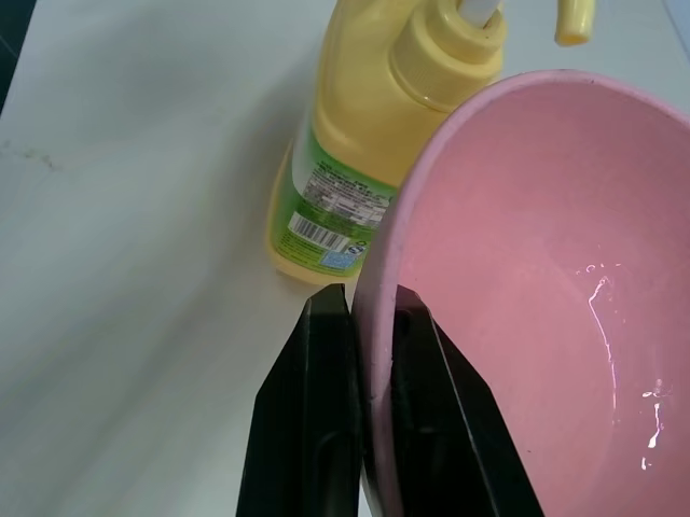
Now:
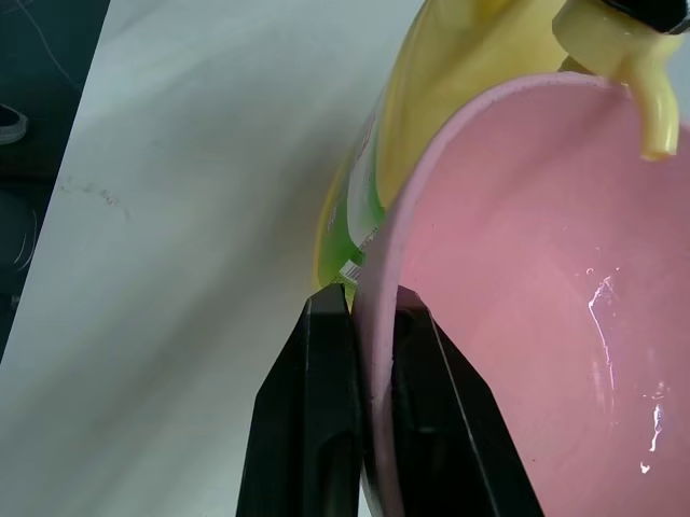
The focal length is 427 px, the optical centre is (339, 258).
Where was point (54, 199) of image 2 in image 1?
out of view
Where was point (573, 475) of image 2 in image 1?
[528, 422]
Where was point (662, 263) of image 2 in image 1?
[610, 210]
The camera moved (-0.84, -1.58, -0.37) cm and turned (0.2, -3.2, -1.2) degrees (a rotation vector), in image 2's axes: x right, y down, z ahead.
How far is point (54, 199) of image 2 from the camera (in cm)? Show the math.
In image 1: out of view, so can't triangulate
Estimated depth ≈ 24.8 cm
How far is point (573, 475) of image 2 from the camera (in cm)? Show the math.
In image 1: (528, 422)
Lens distortion: small
Corrected for the turn = (528, 422) rotated by (-0.2, 3.2, 1.2) degrees = (554, 432)
Disparity in y = 432 - 475 = -43 px
Pixels from centre = 432 - 258 = 174 px
Depth = (focal length · move down - pixels from centre · move ahead) / disparity = (427 · (-1.58) - 174 · (-0.37)) / (-43) = (-674.66 - (-64.38)) / (-43) = -610.28 / (-43) = 14.2 cm
